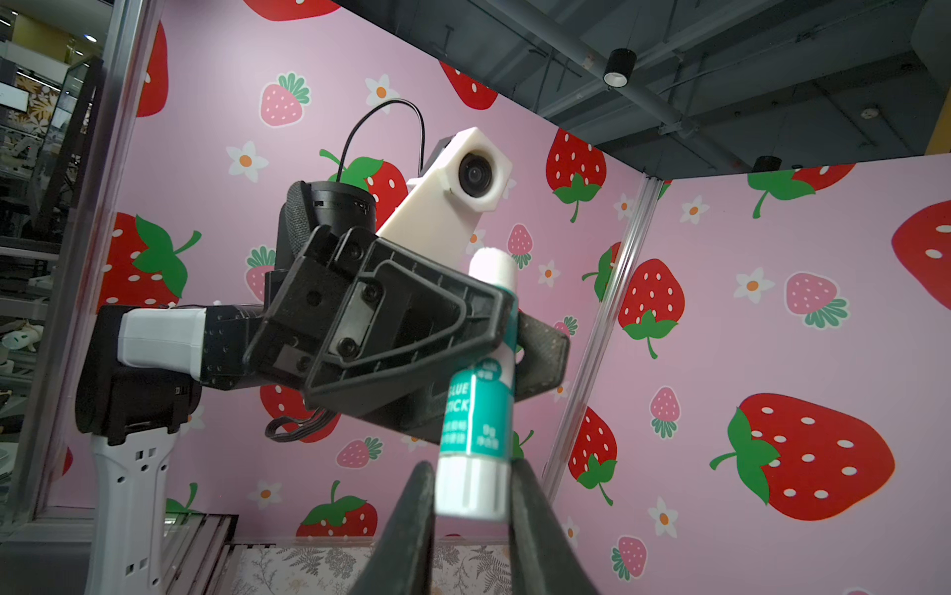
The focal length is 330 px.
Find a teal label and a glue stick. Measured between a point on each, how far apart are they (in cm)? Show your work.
Teal label: pixel (477, 424), depth ≈ 8.7 cm
Glue stick: pixel (473, 469), depth ≈ 8.1 cm
Difference across the image ≈ 0.8 cm
Depth difference = 8.7 - 8.1 = 0.6 cm
Distance = √(difference across the image² + depth difference²) = √(0.8² + 0.6²) = 1.0 cm
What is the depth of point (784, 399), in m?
0.511
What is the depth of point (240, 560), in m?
0.576
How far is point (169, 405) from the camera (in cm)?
36.4
